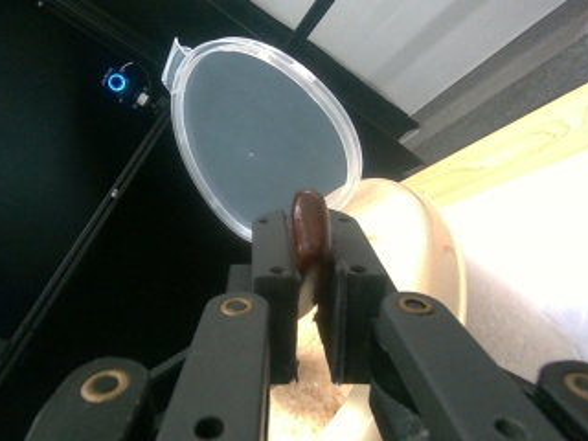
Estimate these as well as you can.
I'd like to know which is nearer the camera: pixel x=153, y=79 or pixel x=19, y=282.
Pixel x=19, y=282.

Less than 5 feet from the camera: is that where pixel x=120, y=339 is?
Yes.

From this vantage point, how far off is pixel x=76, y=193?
3.8 feet.

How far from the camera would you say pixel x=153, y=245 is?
4.1 feet.

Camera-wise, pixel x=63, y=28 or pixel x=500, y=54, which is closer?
Pixel x=63, y=28.

